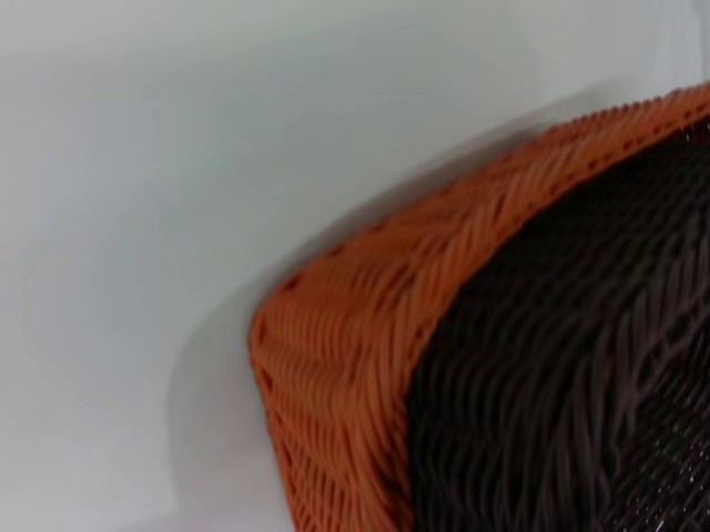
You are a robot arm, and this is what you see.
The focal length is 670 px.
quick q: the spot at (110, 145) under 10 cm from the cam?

Nope.

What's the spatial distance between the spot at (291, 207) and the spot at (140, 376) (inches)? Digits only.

3.4

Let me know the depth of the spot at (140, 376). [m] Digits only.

0.240

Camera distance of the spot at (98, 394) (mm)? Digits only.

230

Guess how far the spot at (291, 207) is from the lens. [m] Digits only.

0.268

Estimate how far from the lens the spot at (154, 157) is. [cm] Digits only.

22.1

